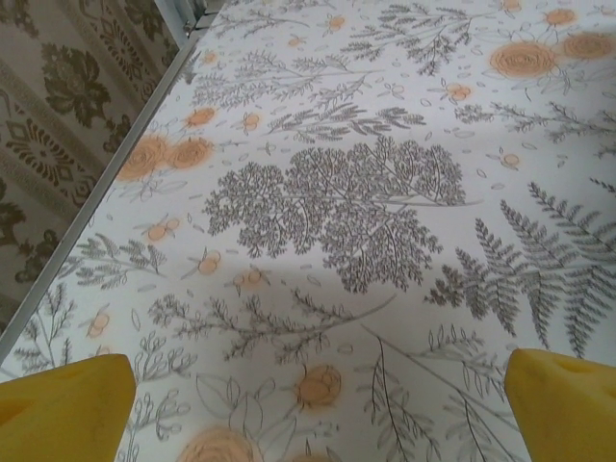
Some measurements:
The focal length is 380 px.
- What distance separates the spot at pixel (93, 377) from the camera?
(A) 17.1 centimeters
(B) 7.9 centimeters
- B
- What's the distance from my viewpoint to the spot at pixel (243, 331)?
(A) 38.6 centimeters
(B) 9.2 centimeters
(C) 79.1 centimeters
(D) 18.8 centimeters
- D
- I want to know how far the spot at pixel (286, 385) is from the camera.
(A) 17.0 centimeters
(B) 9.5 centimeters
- A
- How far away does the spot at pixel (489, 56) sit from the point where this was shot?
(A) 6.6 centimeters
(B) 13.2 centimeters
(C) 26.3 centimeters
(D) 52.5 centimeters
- C
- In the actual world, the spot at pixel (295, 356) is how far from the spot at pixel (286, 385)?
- 1.3 centimeters.
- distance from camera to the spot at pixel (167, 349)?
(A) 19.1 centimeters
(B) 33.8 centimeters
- A
